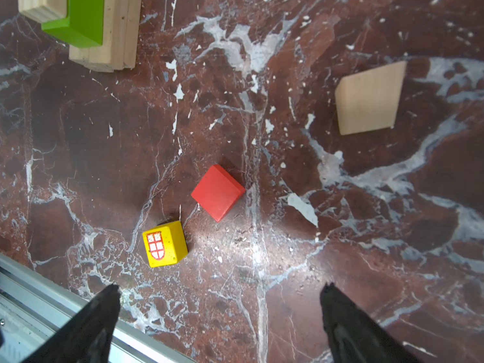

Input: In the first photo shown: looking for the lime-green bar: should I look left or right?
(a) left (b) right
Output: a
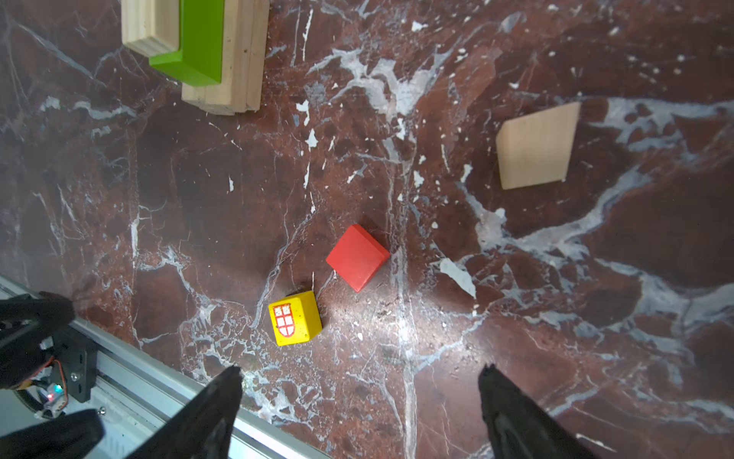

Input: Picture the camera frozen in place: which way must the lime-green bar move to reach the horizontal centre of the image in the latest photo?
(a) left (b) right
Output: b
